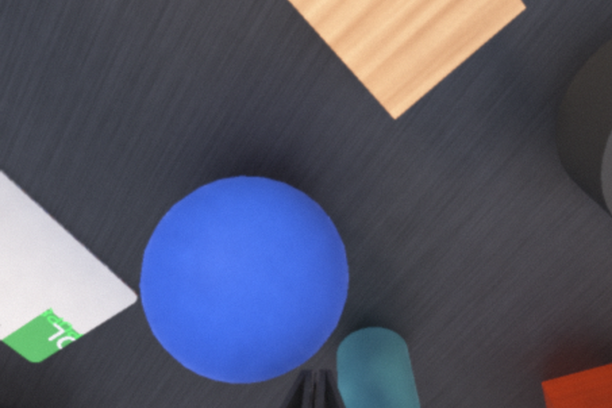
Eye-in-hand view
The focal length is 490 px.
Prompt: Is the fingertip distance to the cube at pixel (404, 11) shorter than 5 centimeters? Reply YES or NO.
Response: NO

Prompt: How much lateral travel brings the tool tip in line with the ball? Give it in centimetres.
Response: 1.5 left

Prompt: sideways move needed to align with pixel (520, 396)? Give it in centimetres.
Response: 8.1 right

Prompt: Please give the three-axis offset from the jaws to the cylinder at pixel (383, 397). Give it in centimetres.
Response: 1.9 right, 2.1 down, 1.4 forward

